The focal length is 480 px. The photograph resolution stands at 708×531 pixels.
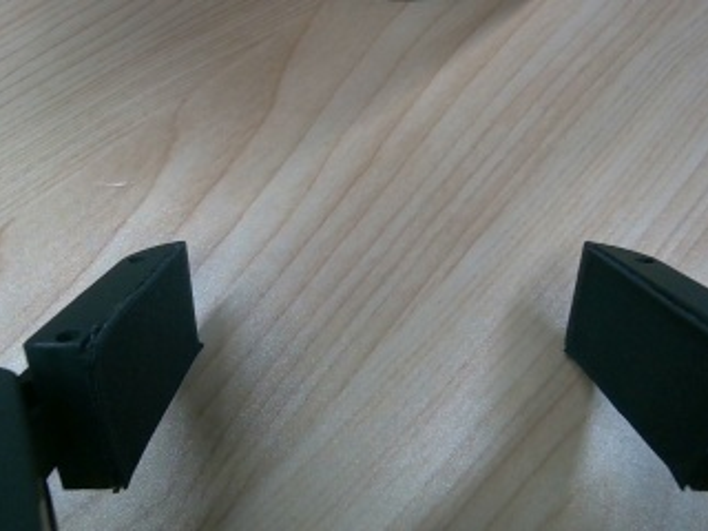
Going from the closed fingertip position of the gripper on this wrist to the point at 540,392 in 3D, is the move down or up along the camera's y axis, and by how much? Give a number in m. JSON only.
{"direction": "down", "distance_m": 0.019}

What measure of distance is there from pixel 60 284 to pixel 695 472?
0.123m

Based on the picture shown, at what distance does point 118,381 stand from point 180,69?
4.10 inches

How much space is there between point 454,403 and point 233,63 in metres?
0.111

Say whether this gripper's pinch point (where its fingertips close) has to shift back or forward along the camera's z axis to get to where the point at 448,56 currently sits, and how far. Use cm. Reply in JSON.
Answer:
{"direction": "forward", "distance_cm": 2.7}

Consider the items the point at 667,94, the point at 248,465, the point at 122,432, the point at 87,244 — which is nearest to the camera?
the point at 122,432

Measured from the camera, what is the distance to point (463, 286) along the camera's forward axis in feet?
0.359

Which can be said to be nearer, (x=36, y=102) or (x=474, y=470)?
(x=474, y=470)

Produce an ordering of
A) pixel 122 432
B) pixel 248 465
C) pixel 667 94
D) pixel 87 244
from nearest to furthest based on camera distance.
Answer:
1. pixel 122 432
2. pixel 248 465
3. pixel 87 244
4. pixel 667 94

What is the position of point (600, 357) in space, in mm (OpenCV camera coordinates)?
(43, 16, 84)

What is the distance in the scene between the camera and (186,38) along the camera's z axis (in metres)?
0.142

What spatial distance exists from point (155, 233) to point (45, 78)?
65 millimetres

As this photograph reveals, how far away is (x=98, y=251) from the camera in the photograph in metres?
0.111

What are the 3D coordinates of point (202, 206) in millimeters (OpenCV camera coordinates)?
(-37, -14, 117)

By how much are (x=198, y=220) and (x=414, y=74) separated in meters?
0.074

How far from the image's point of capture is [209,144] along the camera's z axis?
12.6cm

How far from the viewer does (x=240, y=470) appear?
0.092 metres

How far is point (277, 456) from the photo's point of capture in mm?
93

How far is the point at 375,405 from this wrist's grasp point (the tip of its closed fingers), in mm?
27

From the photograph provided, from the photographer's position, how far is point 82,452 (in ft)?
0.209

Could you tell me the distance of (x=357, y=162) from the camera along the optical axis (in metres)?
0.124

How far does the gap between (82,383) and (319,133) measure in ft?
0.289

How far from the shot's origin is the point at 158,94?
0.133 meters

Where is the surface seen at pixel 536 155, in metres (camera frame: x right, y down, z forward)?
(0.047, -0.029, 0.126)

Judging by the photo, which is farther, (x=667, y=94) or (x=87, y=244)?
(x=667, y=94)

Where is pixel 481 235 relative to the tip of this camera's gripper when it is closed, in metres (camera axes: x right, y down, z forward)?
(0.023, -0.015, 0.002)
